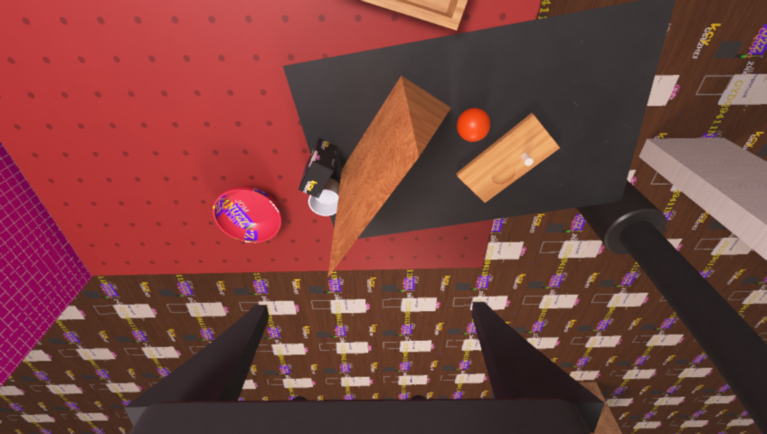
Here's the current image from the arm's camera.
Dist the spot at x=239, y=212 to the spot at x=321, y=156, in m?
0.183 metres

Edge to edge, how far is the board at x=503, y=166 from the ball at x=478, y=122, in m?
0.032 metres

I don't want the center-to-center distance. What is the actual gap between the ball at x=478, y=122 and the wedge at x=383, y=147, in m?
0.014 metres

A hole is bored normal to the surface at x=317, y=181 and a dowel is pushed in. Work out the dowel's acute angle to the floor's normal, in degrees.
0°

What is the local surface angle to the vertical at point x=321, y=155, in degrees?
0°

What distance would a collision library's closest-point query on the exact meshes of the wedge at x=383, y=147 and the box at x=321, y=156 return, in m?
0.019 metres

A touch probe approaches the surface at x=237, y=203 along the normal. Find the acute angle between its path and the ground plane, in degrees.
90°

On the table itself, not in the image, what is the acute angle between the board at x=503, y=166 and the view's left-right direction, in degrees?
45°

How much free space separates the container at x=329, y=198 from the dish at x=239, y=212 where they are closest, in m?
0.047 metres

